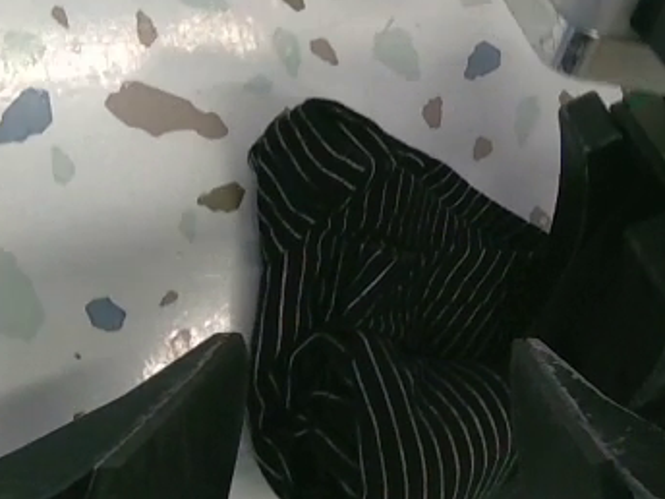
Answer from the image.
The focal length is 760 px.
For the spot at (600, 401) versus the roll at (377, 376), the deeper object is the roll at (377, 376).
